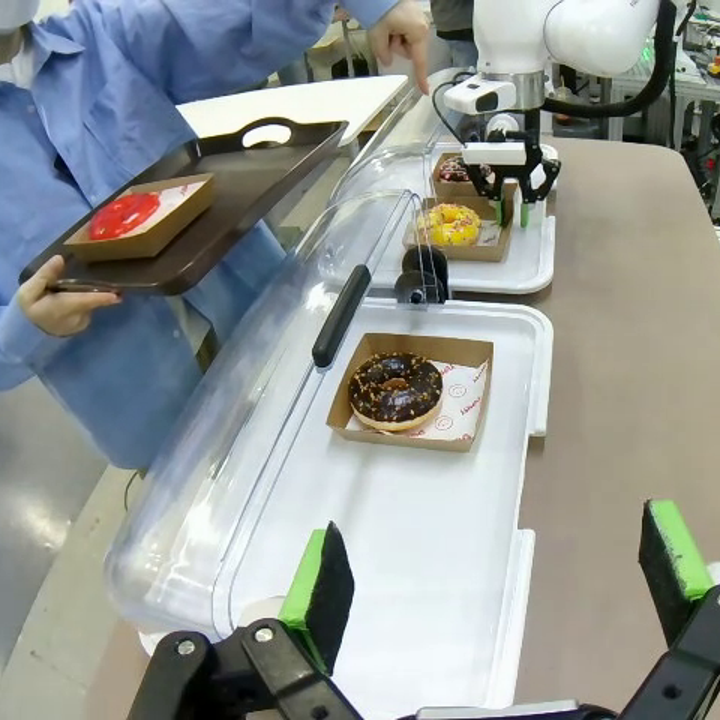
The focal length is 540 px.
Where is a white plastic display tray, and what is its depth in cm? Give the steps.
Pixel: (426, 518)
Endpoints: (269, 493), (516, 520)
Size in pixels = √((516 - 269)² + (520 - 493)²) = 248 px
Physical size ≈ 22.2 cm
Distance = focal length × physical size / size in pixels = 540 × 22.2 / 248 = 48.3 cm
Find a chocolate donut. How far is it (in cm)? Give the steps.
Pixel: (396, 386)
Endpoints: (350, 392), (441, 392)
Size in pixels = 441 - 350 = 91 px
Physical size ≈ 9.3 cm
Distance = focal length × physical size / size in pixels = 540 × 9.3 / 91 = 55.2 cm
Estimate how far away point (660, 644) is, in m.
0.378
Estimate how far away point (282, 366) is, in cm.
59.9
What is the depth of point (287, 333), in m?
0.636
